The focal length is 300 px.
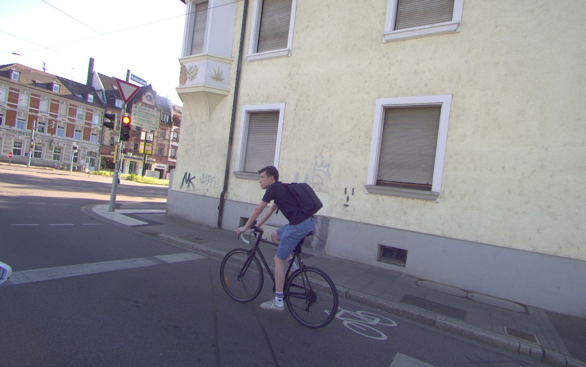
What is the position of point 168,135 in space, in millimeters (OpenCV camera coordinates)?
(-27541, -11827, 65827)

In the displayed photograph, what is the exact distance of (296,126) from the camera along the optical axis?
7.88 metres

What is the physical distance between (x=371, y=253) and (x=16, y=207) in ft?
32.8

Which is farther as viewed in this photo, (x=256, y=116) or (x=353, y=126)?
(x=256, y=116)

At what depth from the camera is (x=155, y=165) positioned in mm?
63865

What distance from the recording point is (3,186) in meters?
13.3

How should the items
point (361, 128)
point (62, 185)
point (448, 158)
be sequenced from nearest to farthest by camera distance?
point (448, 158)
point (361, 128)
point (62, 185)

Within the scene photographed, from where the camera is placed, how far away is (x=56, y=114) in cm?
4849

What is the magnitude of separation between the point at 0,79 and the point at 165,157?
2801 cm

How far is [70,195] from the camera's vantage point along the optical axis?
43.9 ft

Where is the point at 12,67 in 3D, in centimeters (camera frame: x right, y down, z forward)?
(-4343, -1842, 4640)

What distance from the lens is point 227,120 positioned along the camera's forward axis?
9.20 meters

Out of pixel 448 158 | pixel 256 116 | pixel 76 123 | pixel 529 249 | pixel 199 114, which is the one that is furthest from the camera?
pixel 76 123

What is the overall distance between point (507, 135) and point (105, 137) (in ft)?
208

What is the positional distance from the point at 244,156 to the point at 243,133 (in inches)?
25.1

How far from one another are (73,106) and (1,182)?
44.4 meters

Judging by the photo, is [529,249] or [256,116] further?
[256,116]

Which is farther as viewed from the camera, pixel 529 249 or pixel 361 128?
pixel 361 128

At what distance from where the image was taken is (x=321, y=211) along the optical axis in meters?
3.48

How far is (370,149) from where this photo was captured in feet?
22.4

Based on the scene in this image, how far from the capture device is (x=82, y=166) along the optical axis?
5229cm

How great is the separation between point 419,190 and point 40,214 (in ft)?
32.0

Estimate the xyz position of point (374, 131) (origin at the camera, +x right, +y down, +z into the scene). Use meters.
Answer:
(1.81, -1.30, 6.80)
